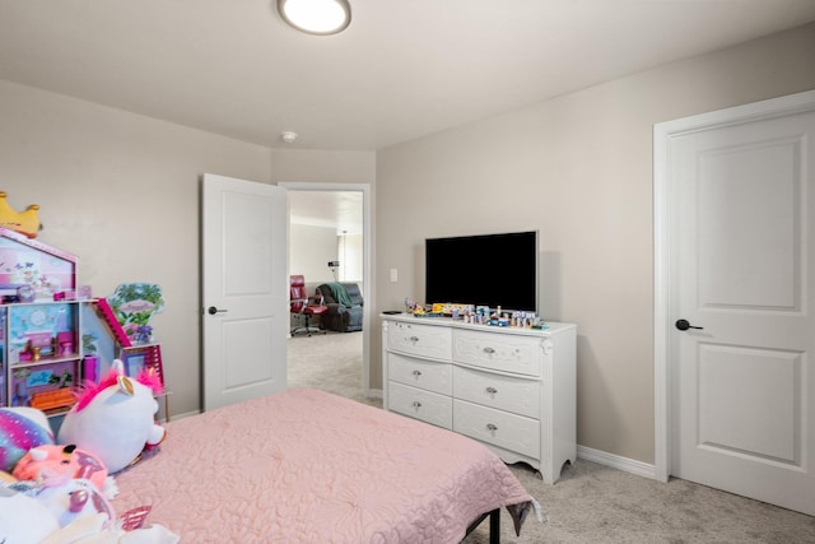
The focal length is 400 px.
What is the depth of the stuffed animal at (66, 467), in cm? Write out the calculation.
Opposite edges: (12, 469), (111, 479)
Actual size ~ 27.9 cm
Apparent size = sqrt((111 - 12)**2 + (479 - 469)**2) = 100 px
Distance from the camera = focal length * actual size / apparent size = 400 * 27.9 / 100 = 111.6 cm
